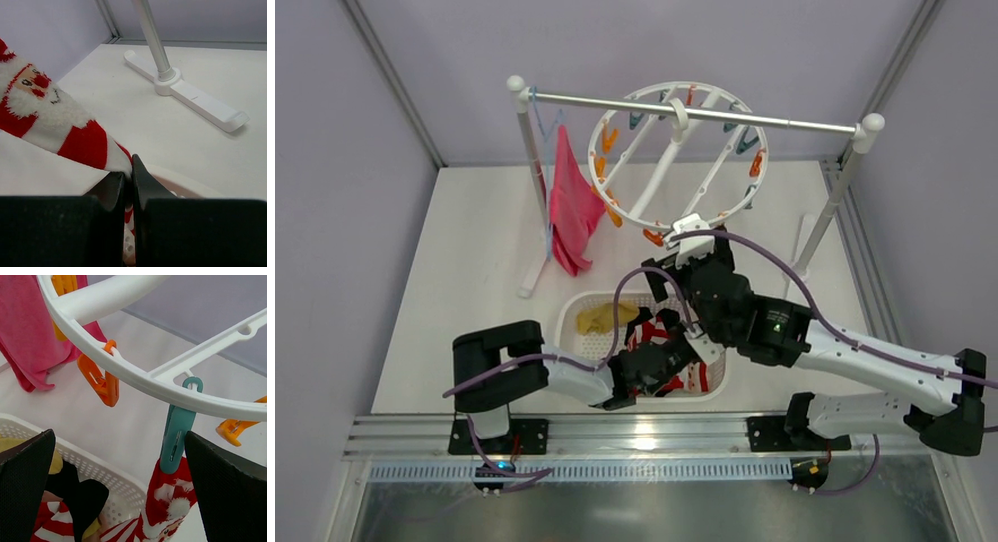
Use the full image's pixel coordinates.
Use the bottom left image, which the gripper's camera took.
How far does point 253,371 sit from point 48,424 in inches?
23.38

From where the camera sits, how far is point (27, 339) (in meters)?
0.355

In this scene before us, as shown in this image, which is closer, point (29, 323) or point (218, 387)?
point (29, 323)

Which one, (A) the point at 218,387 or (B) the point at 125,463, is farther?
(A) the point at 218,387

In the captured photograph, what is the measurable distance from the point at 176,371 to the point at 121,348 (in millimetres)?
475

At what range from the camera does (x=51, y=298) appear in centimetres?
14.2

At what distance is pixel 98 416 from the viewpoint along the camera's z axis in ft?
1.561

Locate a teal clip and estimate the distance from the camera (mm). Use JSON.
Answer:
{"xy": [174, 437], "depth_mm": 138}

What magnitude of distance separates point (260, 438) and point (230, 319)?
0.321 meters

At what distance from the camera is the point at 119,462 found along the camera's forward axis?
1.445ft

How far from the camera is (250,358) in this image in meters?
0.657

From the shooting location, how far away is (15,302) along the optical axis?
29.4 centimetres

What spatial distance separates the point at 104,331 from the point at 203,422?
355 mm

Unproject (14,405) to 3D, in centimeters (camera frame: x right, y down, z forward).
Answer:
(-24.9, -0.6, 44.1)

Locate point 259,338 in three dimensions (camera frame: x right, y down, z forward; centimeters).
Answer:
(34.0, -19.0, 60.4)

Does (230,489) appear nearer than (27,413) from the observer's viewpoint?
Yes

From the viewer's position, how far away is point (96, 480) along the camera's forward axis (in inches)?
15.45

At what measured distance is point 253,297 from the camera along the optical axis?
53.0 cm
